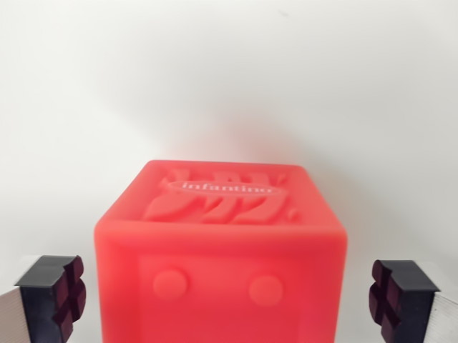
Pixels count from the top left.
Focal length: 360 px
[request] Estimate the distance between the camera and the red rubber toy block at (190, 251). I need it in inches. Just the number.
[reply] 3.1
